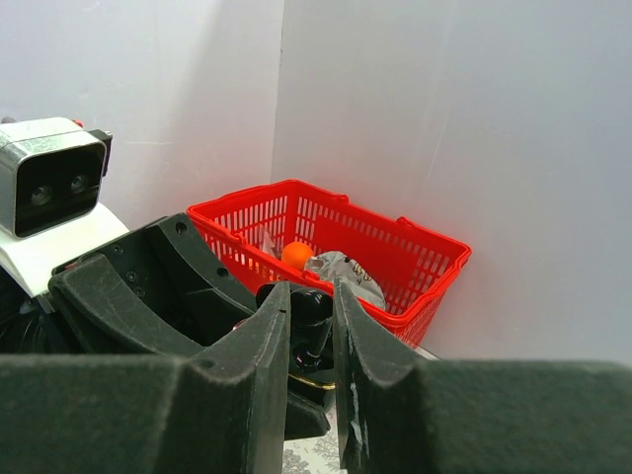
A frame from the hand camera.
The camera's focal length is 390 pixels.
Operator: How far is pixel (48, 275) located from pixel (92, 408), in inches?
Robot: 7 inches
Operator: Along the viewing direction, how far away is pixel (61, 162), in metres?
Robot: 0.16 metres
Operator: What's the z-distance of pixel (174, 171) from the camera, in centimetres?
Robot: 81 centimetres
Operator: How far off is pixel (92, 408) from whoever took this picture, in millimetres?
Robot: 32 millimetres
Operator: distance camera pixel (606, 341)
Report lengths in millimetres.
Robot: 617 millimetres
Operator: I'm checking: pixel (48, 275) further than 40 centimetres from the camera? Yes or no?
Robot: no
